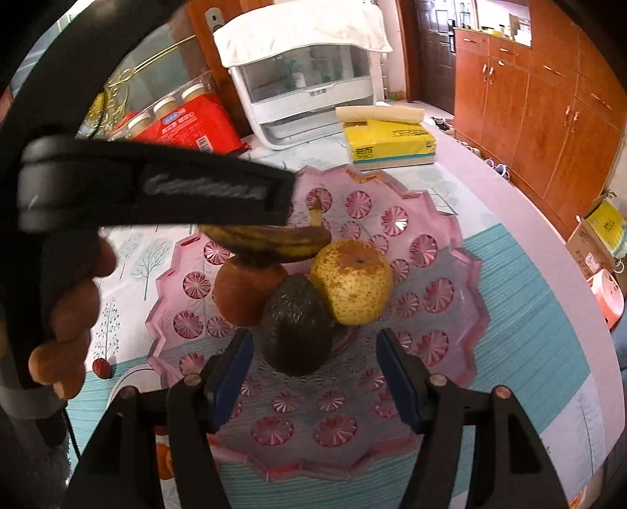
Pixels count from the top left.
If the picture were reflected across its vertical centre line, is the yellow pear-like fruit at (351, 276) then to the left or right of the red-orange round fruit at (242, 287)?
left
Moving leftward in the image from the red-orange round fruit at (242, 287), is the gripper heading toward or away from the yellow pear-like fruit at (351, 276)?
away from
